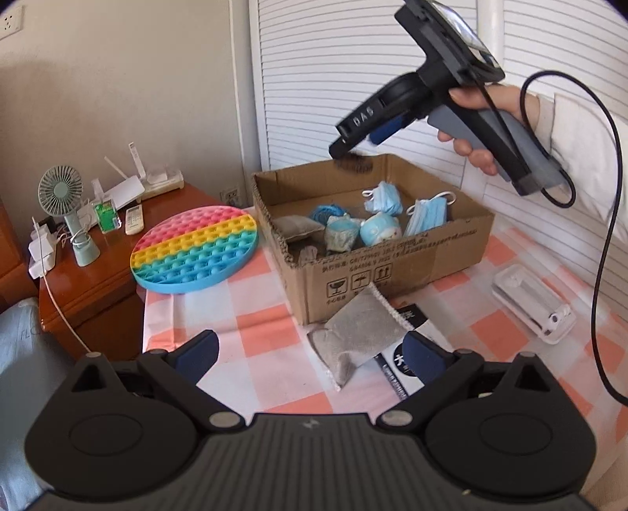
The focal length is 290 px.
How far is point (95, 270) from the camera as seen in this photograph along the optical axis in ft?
1.520

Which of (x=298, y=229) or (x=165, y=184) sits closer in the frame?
(x=298, y=229)

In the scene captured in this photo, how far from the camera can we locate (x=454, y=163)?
1.808 ft

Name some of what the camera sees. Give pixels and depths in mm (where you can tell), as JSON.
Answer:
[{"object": "printed card", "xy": [416, 318]}, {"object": "grey pouch", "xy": [294, 228], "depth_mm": 343}, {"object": "round rainbow bubble mat", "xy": [194, 248], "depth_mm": 383}, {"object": "pale blue plush", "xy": [380, 232], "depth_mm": 322}, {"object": "brown scrunchie", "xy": [355, 162]}, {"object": "open cardboard box", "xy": [393, 267], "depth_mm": 280}]

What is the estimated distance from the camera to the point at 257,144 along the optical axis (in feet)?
3.321

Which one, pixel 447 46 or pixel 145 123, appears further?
pixel 145 123

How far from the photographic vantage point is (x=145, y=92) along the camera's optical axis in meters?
0.655

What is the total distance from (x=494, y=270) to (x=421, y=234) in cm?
16.1

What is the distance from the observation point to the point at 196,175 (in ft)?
3.024

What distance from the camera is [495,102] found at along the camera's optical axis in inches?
6.21

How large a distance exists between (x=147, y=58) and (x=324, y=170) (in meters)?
0.686

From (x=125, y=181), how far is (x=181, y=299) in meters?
0.586

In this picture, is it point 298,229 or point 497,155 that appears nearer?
point 497,155

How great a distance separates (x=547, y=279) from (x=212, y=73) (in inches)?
40.55

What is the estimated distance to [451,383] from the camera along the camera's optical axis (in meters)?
0.072

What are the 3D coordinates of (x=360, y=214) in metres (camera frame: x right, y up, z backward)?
(0.075, 0.075, -0.437)

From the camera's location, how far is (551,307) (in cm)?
24.5

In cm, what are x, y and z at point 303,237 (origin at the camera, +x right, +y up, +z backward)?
(-1.0, 3.1, -35.1)
